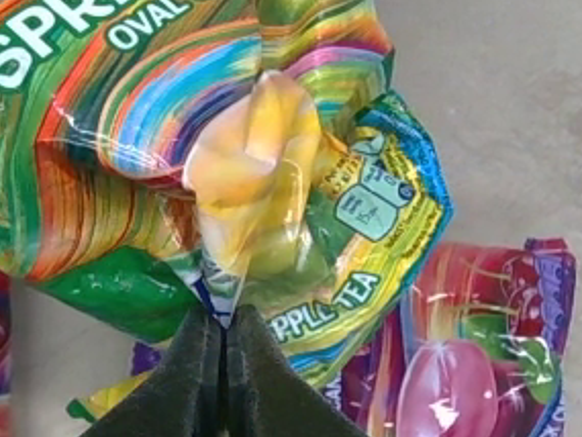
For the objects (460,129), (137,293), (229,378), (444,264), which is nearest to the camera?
(229,378)

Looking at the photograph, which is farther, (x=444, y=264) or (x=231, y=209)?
(x=444, y=264)

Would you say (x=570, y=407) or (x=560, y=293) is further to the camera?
(x=570, y=407)

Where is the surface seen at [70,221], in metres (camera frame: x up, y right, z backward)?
(-0.001, -0.037, -0.132)

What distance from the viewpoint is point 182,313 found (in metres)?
0.142

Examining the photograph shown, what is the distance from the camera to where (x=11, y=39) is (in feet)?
0.417

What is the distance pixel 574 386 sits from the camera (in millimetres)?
327

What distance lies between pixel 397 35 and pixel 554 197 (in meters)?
0.089

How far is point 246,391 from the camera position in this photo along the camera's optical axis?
100 mm

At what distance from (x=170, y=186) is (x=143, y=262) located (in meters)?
0.019

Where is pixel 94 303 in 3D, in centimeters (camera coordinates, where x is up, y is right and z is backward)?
(-1.5, -3.5, -14.2)

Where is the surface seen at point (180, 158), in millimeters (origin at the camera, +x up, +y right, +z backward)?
(9, -17, -124)

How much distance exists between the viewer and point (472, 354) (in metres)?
0.263

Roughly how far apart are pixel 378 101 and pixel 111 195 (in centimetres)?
6.1

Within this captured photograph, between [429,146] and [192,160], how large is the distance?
0.198ft

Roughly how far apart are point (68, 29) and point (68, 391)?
186 mm

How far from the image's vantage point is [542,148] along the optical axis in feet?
1.059

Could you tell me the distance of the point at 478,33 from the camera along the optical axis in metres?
0.317

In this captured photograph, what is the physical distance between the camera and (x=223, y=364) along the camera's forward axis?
0.115 meters

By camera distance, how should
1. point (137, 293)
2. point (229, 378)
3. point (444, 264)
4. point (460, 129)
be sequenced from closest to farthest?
point (229, 378) → point (137, 293) → point (444, 264) → point (460, 129)

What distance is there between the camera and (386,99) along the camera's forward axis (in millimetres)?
166

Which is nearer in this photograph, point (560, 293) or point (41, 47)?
point (41, 47)
